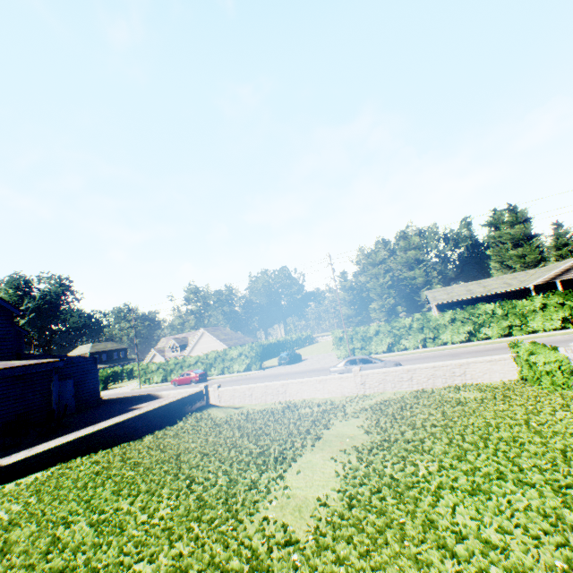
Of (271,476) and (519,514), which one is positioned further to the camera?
(271,476)

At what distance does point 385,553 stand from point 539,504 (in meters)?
2.34

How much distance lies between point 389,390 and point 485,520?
1239cm

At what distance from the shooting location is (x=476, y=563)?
320cm

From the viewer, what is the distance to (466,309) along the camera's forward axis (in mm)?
29594

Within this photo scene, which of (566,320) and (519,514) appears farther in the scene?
(566,320)

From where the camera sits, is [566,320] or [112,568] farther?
[566,320]

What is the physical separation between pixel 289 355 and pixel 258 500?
1294 inches

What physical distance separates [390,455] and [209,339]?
49548 millimetres

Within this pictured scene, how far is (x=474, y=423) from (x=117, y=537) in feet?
28.1

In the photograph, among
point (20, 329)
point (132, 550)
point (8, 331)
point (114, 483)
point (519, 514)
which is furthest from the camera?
point (20, 329)

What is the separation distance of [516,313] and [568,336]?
4469mm

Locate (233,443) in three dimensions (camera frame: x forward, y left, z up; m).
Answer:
(9.12, 1.70, -5.00)

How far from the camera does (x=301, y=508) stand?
4793 mm

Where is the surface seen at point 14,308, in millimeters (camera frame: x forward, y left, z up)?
(17734, 16820, -1358)

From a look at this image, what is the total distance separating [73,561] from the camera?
4.27 metres

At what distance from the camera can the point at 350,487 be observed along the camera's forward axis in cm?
516

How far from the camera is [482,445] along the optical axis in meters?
6.23

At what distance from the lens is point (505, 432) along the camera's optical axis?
6.72m

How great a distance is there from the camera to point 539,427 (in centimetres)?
674

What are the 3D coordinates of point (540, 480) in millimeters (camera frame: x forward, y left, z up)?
(4551, -4032, -3079)

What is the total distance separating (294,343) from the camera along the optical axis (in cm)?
6869

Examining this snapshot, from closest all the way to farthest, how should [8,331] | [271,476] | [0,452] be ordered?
[271,476] < [0,452] < [8,331]
